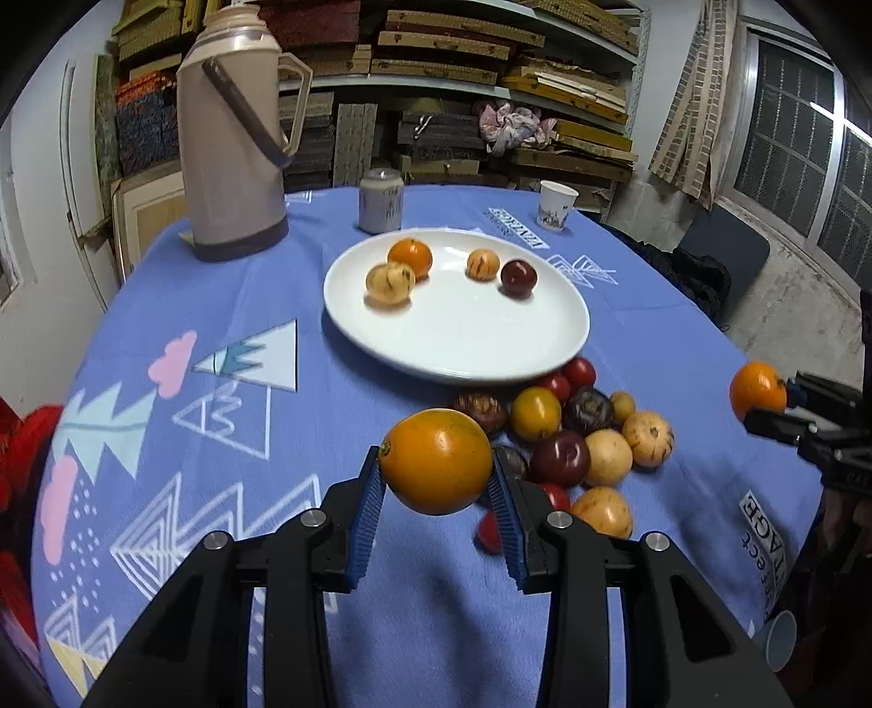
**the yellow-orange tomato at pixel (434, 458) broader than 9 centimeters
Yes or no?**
No.

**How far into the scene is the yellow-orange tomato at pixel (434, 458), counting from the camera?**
9.9 centimeters.

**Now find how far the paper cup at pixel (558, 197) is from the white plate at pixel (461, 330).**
38.9 centimeters.

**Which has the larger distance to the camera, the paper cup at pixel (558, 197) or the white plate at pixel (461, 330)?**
The paper cup.

